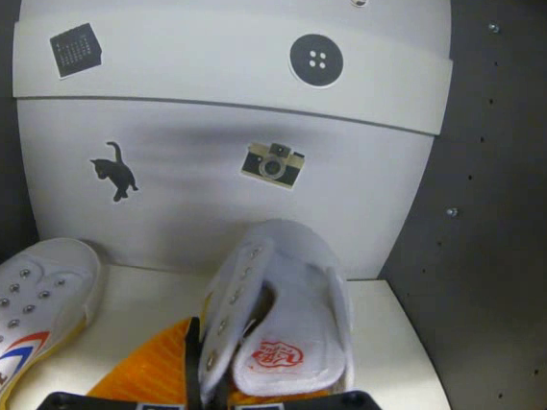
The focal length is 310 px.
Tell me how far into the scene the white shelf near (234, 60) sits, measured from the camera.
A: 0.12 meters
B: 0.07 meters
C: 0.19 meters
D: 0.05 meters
C

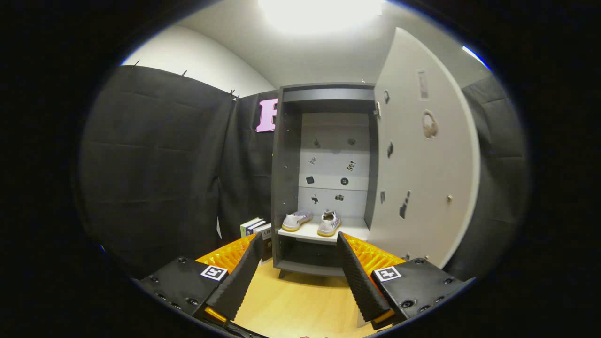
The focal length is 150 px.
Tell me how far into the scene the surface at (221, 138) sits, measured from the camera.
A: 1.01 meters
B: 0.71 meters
A

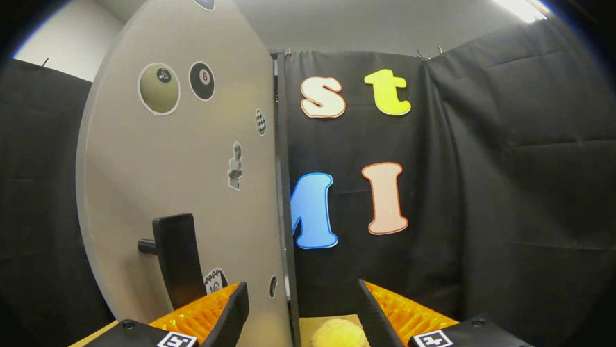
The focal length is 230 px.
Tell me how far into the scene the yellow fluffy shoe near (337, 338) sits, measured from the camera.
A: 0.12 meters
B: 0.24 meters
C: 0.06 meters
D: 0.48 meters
D

